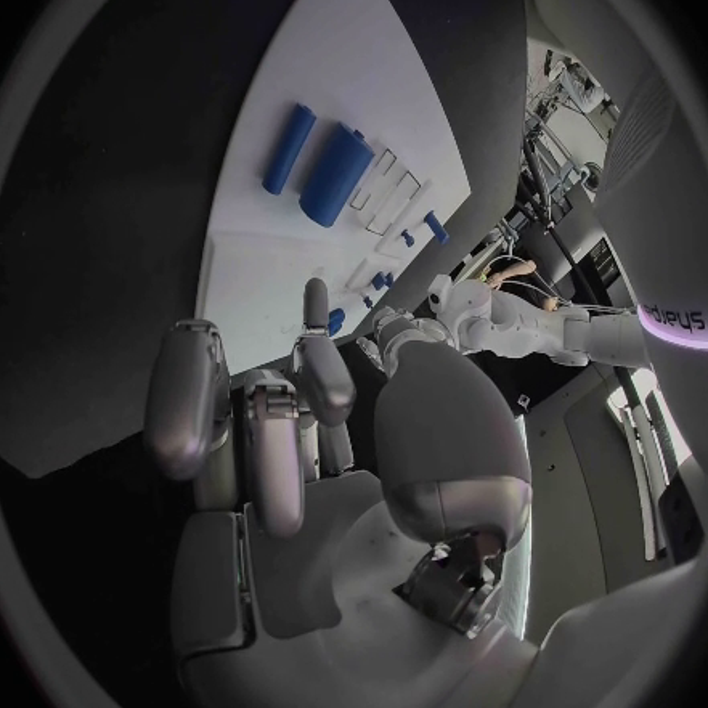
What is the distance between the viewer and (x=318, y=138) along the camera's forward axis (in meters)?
0.125

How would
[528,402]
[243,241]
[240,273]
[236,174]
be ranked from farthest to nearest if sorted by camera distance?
[528,402], [240,273], [243,241], [236,174]

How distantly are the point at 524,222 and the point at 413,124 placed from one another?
1428 mm

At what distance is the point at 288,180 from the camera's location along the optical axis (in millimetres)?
139

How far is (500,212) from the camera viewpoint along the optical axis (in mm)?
528

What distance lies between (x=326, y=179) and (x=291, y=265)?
10.2 centimetres

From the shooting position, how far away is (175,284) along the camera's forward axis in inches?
5.61

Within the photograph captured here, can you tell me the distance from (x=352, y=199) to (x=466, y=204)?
1.047ft

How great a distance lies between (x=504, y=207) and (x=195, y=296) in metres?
0.786

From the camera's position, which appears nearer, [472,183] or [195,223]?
[195,223]

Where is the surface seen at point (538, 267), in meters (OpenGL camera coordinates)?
(1.227, 0.457, -1.077)

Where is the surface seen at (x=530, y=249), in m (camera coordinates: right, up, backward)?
(1.175, 0.551, -1.085)

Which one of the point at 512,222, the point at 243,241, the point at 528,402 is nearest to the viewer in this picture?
the point at 243,241

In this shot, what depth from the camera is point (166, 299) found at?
14.4 cm

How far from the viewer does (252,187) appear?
0.411 feet

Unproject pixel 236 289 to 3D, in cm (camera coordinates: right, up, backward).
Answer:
(-11.6, 5.1, -19.1)

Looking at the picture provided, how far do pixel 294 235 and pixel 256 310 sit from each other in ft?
0.302

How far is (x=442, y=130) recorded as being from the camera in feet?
0.568

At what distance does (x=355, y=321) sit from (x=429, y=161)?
0.329 meters

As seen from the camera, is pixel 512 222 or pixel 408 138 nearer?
pixel 408 138

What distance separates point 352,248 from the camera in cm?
26.4

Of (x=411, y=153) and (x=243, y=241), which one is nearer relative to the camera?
(x=243, y=241)

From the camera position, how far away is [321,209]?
0.146 metres
